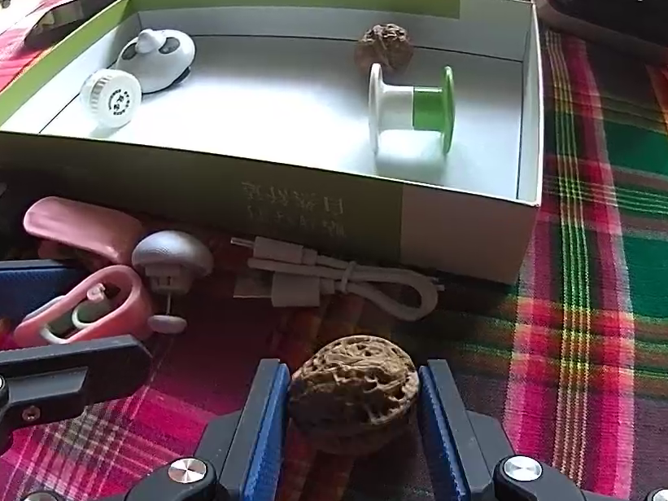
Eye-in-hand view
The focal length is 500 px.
Q: Considering the gripper fingers open to 2 inches, is the walnut narrow enough to fit between them? Write 1 for yes and 0 for no.
A: 1
Q: what move in the camera's directions, left/right, up/down and forward/back, gets the green box at [269, 190] to where the walnut at [353, 404] is? No need to be exact.
A: 1 inch right, 2 inches down, 2 inches back
